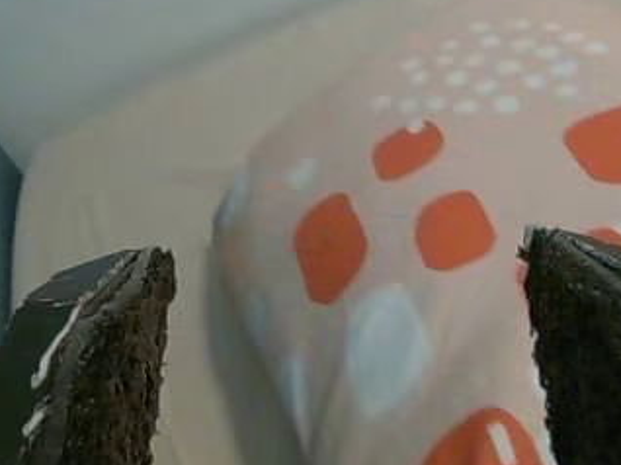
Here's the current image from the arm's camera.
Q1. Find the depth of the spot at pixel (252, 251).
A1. approx. 52.4 cm

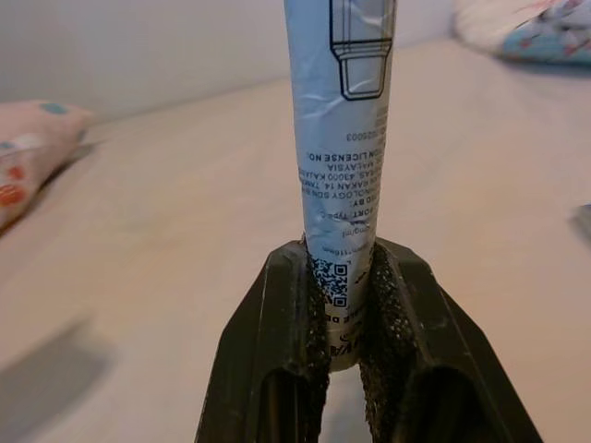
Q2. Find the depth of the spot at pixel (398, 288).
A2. approx. 7.0 cm

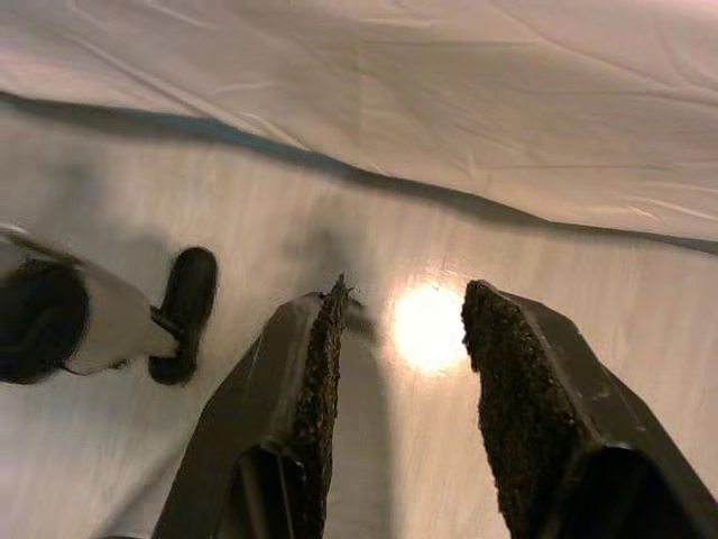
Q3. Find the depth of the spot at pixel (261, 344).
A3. approx. 7.7 cm

